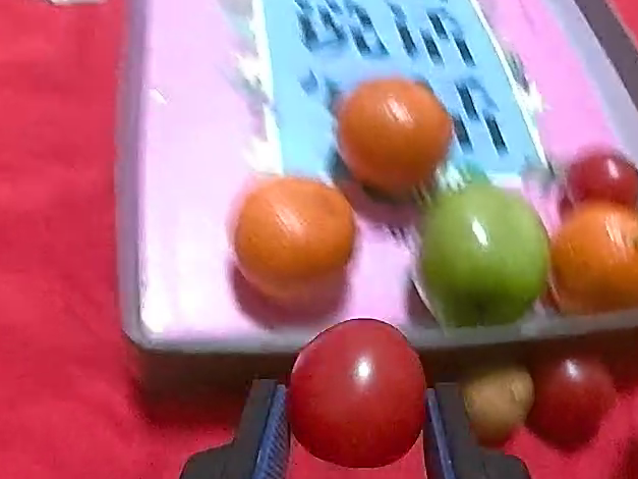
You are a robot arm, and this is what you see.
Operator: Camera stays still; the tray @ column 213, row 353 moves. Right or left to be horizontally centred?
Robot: right
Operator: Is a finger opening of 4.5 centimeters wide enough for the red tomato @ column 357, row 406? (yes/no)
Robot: yes
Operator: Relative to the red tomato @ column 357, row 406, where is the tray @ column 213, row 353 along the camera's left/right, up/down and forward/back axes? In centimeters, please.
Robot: 3.7 centimeters to the left; 0.1 centimeters up; 4.4 centimeters forward
